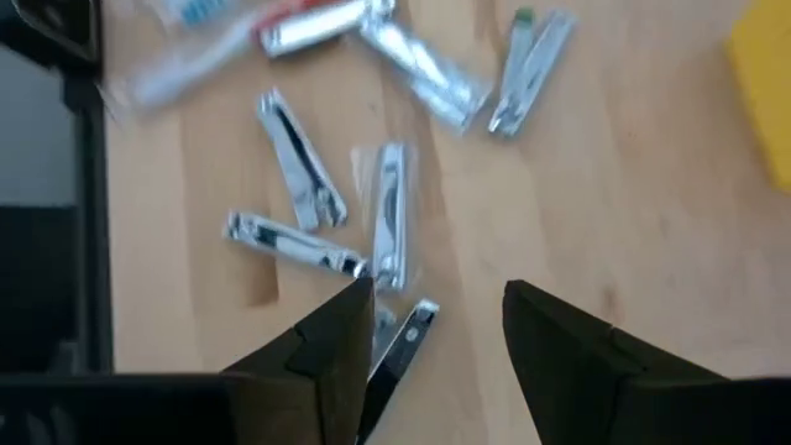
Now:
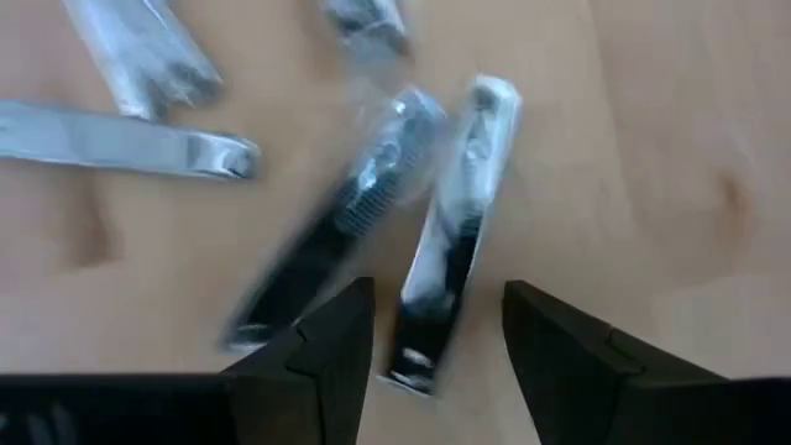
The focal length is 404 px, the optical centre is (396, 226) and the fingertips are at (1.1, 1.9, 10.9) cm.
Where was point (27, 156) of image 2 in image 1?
[249, 244]
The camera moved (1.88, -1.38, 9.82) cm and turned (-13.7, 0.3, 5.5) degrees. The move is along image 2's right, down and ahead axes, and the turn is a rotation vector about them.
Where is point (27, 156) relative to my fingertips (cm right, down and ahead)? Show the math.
In image 1: (249, 244)
Lens distortion: small
Without the rotation = (249, 244) rotated by (13.7, -0.3, -5.5) degrees = (242, 161)
Parallax in x = 242 - 27 = 215 px
Pixels from centre = 242 - 396 = -154 px
Depth = (focal length * move right - pixels from centre * move ahead) / parallax = (404 * 1.88 - (-154) * 9.82) / 215 = (759.52 - (-1512.28)) / 215 = 2271.8 / 215 = 10.6 cm
Right of the camera = (x - centre x) * depth / focal length = (27 - 396) * 10.6 / 404 = -9.7 cm
Down from the camera = (y - centre y) * depth / focal length = (156 - 226) * 10.6 / 404 = -1.8 cm
Offset = (right, down, depth) - fingertips = (-9.7, -1.8, 10.6) - (1.1, 1.9, 10.9) = (-10.8, -3.7, -0.3) cm
If I closed now, would that point be between the fingertips? no
